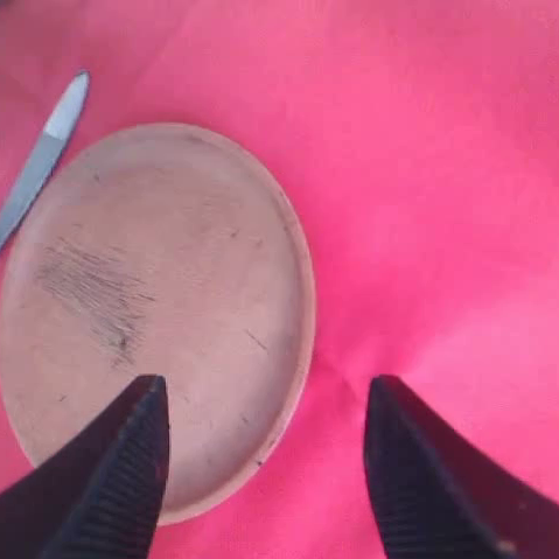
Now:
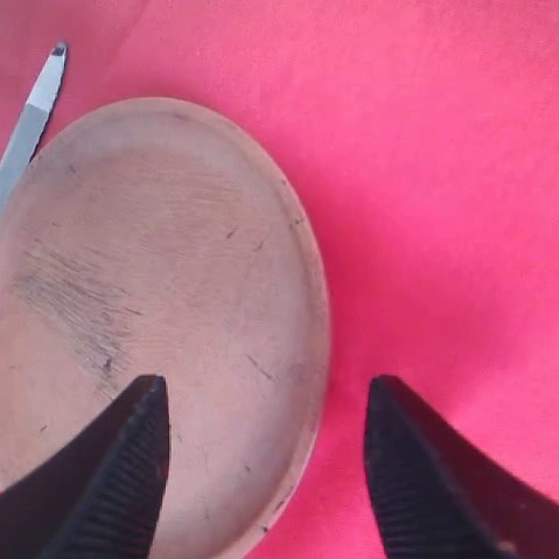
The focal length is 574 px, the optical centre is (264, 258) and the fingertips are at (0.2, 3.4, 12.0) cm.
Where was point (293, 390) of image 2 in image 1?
[284, 357]
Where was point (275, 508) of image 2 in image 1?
[268, 446]
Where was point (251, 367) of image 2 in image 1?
[248, 339]
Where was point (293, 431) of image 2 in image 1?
[284, 388]
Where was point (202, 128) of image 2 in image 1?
[213, 149]
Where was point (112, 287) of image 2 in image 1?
[129, 278]
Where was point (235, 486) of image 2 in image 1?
[233, 433]
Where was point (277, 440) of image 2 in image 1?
[270, 396]
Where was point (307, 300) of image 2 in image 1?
[298, 287]
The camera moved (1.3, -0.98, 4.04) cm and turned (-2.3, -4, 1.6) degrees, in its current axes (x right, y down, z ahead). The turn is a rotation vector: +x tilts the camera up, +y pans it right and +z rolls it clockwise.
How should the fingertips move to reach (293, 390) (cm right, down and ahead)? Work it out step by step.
In image 1: (284, 357)
Lens distortion: small
Corrected for the turn = (284, 357) rotated by (2.3, 4, -1.6) degrees = (326, 333)
Shift in y = 333 - 390 = -57 px
Pixels from centre = 333 - 258 = 75 px
Depth = (focal length · move down - pixels from centre · move ahead) / shift = (574 · (-0.98) - 75 · 4.04) / (-57) = (-562.52 - 303) / (-57) = -865.52 / (-57) = 15.2 cm
Right of the camera = (x - centre x) · depth / focal length = (293 - 264) · 15.2 / 574 = 0.8 cm
Down from the camera = (y - centre y) · depth / focal length = (390 - 258) · 15.2 / 574 = 3.5 cm
Offset = (right, down, depth) - fingertips = (0.8, 3.5, 15.2) - (0.2, 3.4, 12.0) = (0.6, 0.1, 3.2) cm
Between the fingers? no
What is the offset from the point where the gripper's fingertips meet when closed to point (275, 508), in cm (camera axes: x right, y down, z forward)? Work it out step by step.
In image 1: (268, 446)
Lens distortion: small
Corrected for the turn = (268, 446) rotated by (2.3, 4, -1.6) degrees = (313, 421)
Shift in y = 421 - 508 = -87 px
Pixels from centre = 421 - 258 = 163 px
Depth = (focal length · move down - pixels from centre · move ahead) / shift = (574 · (-0.98) - 163 · 4.04) / (-87) = (-562.52 - 658.52) / (-87) = -1221.04 / (-87) = 14.0 cm
Right of the camera = (x - centre x) · depth / focal length = (275 - 264) · 14.0 / 574 = 0.3 cm
Down from the camera = (y - centre y) · depth / focal length = (508 - 258) · 14.0 / 574 = 6.1 cm
Offset = (right, down, depth) - fingertips = (0.3, 6.1, 14.0) - (0.2, 3.4, 12.0) = (0.1, 2.7, 2.0) cm
Between the fingers? no
